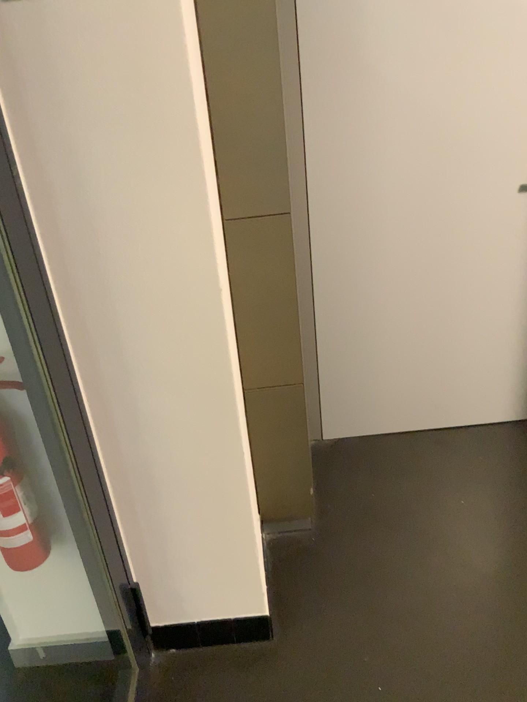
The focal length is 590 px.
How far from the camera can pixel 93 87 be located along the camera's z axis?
1.00 metres

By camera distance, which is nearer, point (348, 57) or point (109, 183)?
point (109, 183)

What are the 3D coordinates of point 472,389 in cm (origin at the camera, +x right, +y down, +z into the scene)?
(84, 18, 235)

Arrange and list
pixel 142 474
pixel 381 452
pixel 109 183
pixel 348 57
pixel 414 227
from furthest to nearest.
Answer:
1. pixel 381 452
2. pixel 414 227
3. pixel 348 57
4. pixel 142 474
5. pixel 109 183

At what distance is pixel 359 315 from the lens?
2.18m

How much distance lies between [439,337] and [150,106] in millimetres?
1541

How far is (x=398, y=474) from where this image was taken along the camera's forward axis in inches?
85.7

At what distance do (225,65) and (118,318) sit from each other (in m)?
0.63

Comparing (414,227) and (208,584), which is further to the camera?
(414,227)

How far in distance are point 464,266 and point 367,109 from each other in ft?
2.15

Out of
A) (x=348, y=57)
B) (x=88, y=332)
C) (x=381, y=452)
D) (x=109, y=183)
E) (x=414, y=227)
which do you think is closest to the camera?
(x=109, y=183)

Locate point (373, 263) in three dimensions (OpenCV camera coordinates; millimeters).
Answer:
(396, -286, 2090)

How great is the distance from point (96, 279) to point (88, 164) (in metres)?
0.22

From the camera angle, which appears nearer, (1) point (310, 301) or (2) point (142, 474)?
(2) point (142, 474)

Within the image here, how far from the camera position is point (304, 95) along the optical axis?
183cm

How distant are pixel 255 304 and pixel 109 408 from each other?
50 cm

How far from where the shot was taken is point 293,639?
63.7 inches

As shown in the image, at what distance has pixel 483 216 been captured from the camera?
6.64 feet

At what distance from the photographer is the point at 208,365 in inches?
49.4

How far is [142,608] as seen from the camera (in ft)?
4.96

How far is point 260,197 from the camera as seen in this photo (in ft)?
4.80

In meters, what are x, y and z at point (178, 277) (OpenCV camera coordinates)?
(-0.17, -0.13, 1.17)

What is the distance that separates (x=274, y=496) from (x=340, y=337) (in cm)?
66
